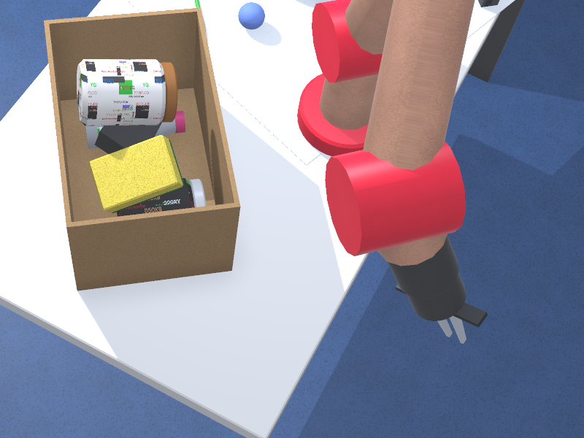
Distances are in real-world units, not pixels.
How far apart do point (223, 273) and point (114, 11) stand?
0.46 m

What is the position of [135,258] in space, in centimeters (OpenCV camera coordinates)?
(-19.2, 4.9, 128.2)

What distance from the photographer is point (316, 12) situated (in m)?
1.33

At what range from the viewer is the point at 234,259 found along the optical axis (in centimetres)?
137.4

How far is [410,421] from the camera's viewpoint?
1.96 meters

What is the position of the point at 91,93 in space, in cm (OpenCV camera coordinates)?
(-24.1, -15.0, 125.5)

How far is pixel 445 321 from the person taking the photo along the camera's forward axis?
1247mm

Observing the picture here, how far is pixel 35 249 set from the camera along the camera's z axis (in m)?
1.35

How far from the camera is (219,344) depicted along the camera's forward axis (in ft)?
4.31

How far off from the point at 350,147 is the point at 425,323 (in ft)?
2.34

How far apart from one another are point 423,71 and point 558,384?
1188 millimetres

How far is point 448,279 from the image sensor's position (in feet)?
3.71

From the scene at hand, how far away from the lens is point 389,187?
1.01 metres

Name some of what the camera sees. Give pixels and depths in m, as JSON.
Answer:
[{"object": "jar", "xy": [125, 92], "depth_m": 1.267}]

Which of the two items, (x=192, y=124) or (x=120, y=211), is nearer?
(x=120, y=211)

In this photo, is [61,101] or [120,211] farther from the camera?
[61,101]

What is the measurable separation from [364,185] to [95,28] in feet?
1.68

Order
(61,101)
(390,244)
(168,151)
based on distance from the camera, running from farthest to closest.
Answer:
(61,101)
(168,151)
(390,244)
